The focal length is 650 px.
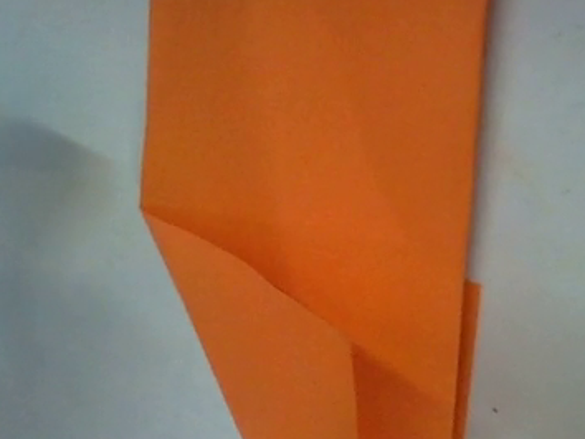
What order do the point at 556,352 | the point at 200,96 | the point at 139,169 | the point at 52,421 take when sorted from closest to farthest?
the point at 556,352
the point at 200,96
the point at 139,169
the point at 52,421

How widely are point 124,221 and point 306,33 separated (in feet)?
0.26

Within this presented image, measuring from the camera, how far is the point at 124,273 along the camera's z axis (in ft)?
0.61

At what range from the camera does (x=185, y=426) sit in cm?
16.8

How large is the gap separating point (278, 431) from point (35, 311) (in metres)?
0.12

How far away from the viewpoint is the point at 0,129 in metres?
0.24

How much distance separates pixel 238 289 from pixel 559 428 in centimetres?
7.7

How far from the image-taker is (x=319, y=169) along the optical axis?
13.2 centimetres

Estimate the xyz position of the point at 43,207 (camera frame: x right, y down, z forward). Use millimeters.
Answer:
(-79, -4, 216)

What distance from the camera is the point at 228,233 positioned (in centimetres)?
15.2

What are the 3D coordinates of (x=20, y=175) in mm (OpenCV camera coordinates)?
(-91, -14, 227)

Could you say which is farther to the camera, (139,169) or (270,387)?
(139,169)

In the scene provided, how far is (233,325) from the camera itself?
15.1 centimetres

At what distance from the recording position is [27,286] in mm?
227

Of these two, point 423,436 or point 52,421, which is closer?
point 423,436

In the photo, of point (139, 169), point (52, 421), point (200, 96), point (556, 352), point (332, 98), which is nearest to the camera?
point (556, 352)

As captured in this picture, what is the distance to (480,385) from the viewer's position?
0.11m

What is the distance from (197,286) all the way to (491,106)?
85mm

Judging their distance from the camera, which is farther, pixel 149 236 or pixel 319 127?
pixel 149 236

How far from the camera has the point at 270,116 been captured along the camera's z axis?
0.14 meters

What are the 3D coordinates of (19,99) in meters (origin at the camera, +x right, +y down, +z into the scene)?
(-0.090, -0.039, 0.226)

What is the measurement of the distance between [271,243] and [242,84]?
0.04m

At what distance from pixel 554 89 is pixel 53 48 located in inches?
6.30
